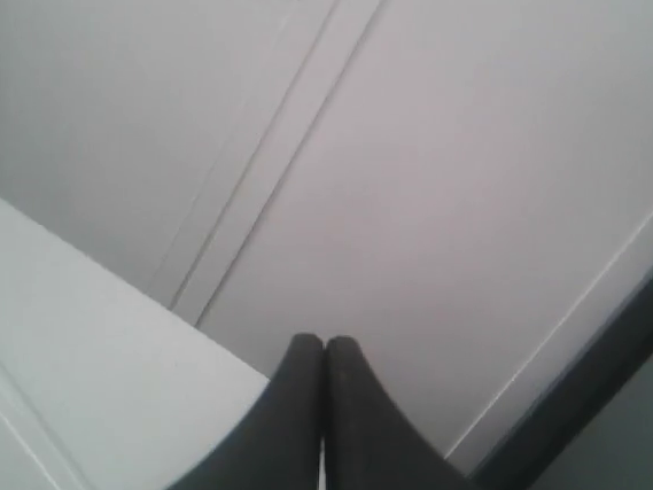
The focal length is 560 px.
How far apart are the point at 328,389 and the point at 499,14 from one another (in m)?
0.978

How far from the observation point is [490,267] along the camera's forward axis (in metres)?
1.008

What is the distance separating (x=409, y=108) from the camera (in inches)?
39.14

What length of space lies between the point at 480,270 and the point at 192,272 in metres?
0.571

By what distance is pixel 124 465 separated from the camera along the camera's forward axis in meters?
0.462

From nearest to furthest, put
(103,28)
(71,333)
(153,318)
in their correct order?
(71,333) < (153,318) < (103,28)

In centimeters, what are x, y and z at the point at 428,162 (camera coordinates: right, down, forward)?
(18.1, -14.7, 100.1)

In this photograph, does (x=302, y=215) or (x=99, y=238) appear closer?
(x=302, y=215)

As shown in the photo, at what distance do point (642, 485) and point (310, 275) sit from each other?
63.7 cm

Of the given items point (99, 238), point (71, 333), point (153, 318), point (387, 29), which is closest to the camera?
point (71, 333)

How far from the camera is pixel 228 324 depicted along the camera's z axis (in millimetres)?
1165

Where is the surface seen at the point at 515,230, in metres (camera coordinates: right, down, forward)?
(0.329, -0.026, 0.987)

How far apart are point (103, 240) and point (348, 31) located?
2.143ft

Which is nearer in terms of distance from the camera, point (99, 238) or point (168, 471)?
point (168, 471)

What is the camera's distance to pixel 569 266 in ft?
3.215

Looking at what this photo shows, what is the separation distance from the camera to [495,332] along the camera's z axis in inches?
40.53

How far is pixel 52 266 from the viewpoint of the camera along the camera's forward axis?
627 mm

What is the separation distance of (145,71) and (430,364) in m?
0.776

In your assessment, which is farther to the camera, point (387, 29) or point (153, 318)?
point (387, 29)

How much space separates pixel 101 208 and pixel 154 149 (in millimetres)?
178

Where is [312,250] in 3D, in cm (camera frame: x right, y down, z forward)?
(-2.6, 1.1, 108.3)

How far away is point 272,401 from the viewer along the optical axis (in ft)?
0.295

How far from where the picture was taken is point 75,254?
0.667 m
